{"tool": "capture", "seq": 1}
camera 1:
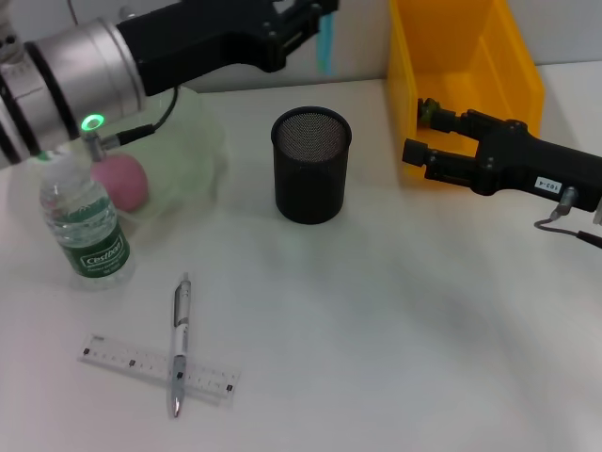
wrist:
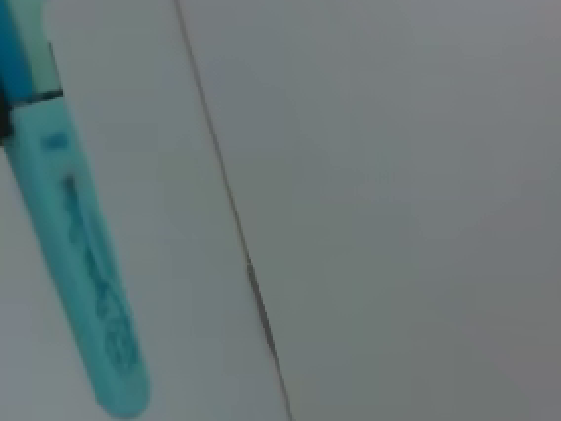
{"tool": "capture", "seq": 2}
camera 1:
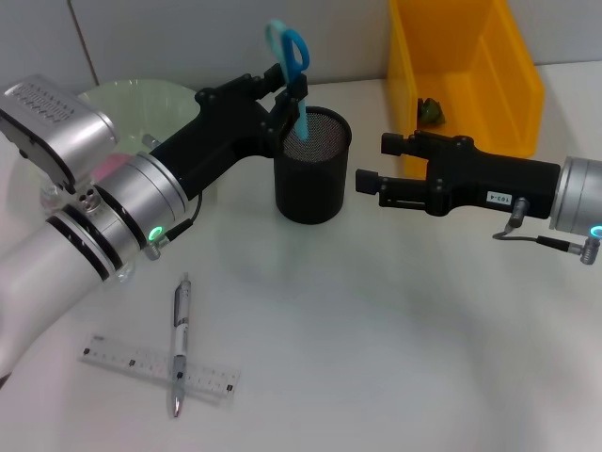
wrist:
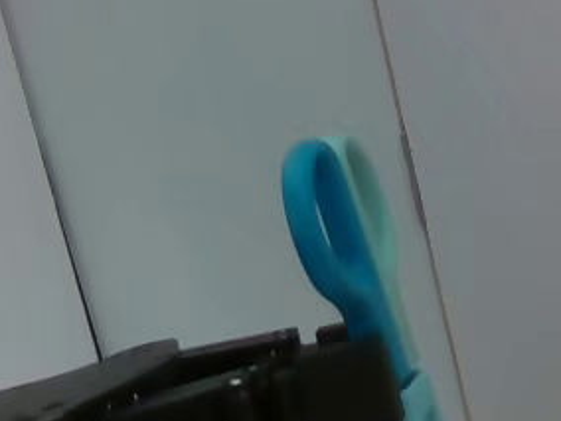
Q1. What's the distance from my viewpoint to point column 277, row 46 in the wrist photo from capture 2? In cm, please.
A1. Its depth is about 64.3 cm.

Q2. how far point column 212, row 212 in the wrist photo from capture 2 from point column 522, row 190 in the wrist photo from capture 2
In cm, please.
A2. It's about 25.1 cm.

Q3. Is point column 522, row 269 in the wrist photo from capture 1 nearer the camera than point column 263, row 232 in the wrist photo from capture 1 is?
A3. Yes.

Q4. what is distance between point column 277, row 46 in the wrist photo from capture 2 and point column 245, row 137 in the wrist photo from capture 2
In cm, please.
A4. My estimate is 6.8 cm.

